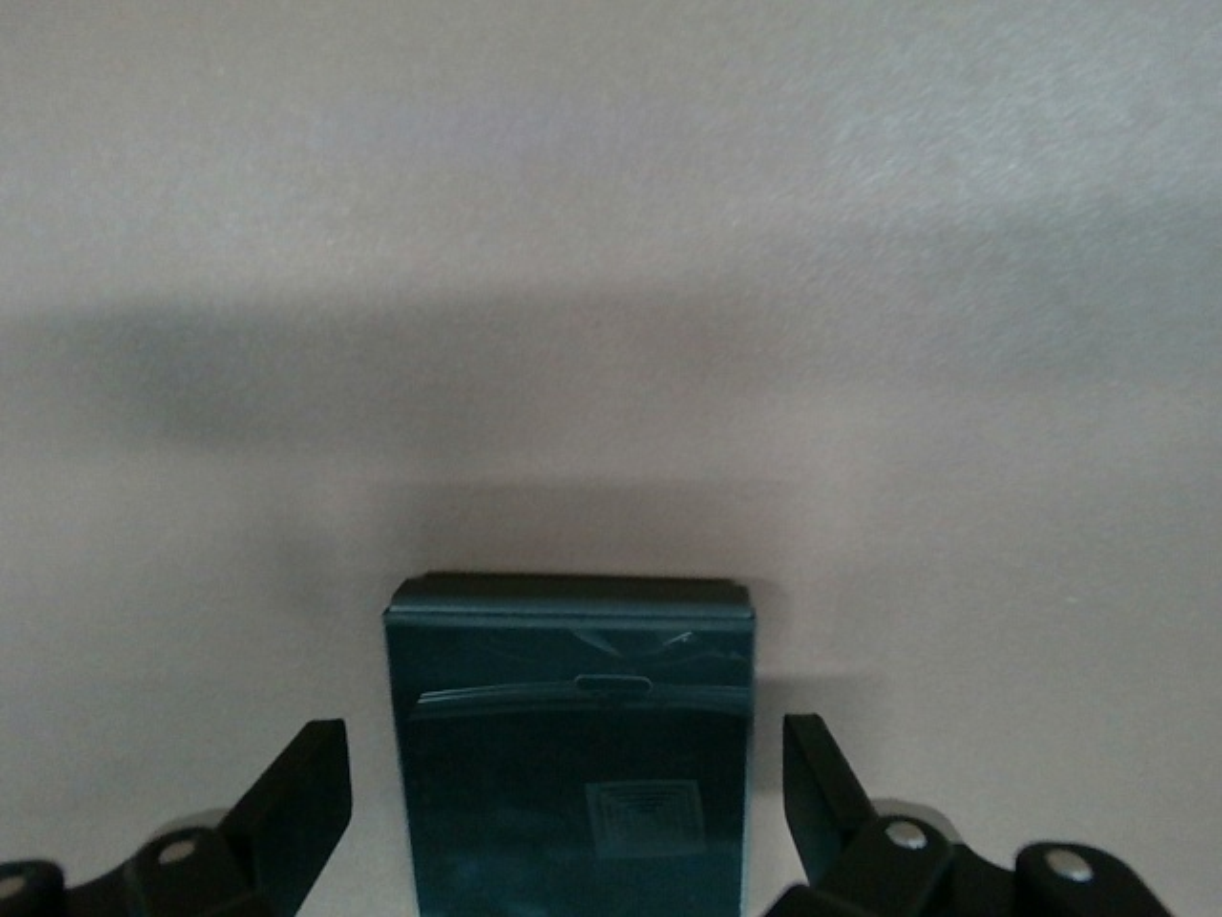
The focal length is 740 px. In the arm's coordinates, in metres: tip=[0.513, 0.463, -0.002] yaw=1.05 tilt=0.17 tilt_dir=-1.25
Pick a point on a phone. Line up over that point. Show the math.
Phone: at (571, 746)
Spot straight below the gripper: (567, 730)
Offset right in the image ≈ 0.005 m
Offset up in the image ≈ 0.015 m, ignoring height (the point only appears below the landing spot because of the viewpoint)
Image right, in the arm's axes = (cos(yaw), sin(yaw)) = (cos(1.05), sin(1.05)) = (0.498, 0.867)
Image up, in the arm's axes = (-sin(yaw), cos(yaw)) = (-0.867, 0.498)
Move = offset right · image right + offset up · image up = 0.005 · (0.498, 0.867) + 0.015 · (-0.867, 0.498) = (-0.011, 0.012) m
New position = tip + move = (0.513, 0.463) + (-0.011, 0.012) = (0.502, 0.475) m
Distance to move = √((-0.011)² + 0.012²) = 0.016 m
Lined up before moving (within 0.02 m)? 0.016 < 0.02, so yes
